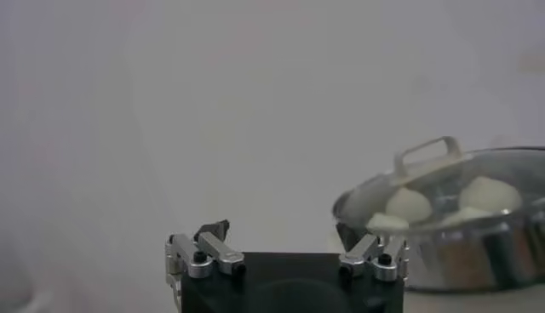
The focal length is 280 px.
**Question:** From where this photo was taken, how far away is the point at (34, 289)?
(A) 0.74m
(B) 1.25m
(C) 0.44m
**Answer:** A

**Question:** How much distance separates the camera from the point at (126, 181)?
(A) 0.15m
(B) 0.32m
(C) 0.71m
**Answer:** C

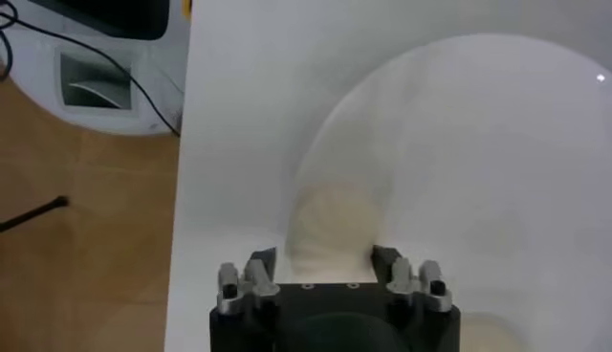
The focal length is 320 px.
**Question:** From where this photo was taken, how far away is the point at (278, 225)?
(A) 0.26m
(B) 0.12m
**Answer:** A

**Question:** How much distance separates the camera from the point at (325, 168)?
(A) 0.27m
(B) 0.09m
(C) 0.15m
(D) 0.05m
**Answer:** A

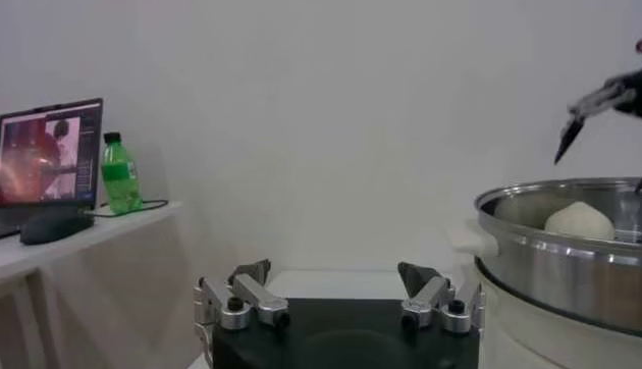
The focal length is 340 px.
**Question:** From where this photo was taken, how far away is the point at (64, 154)?
(A) 1.13m
(B) 0.79m
**Answer:** B

**Question:** How much distance separates the camera from the point at (127, 204)?
(A) 1.15m
(B) 0.70m
(C) 0.43m
(D) 1.87m
**Answer:** B

